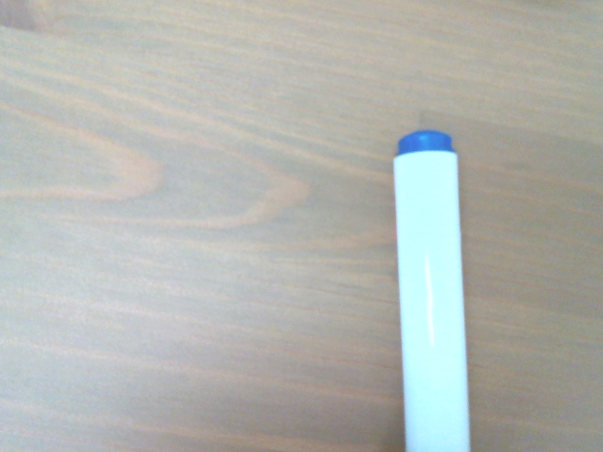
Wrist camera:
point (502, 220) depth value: 15.3 centimetres
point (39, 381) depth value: 14.5 centimetres
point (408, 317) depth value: 13.8 centimetres
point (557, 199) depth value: 15.4 centimetres
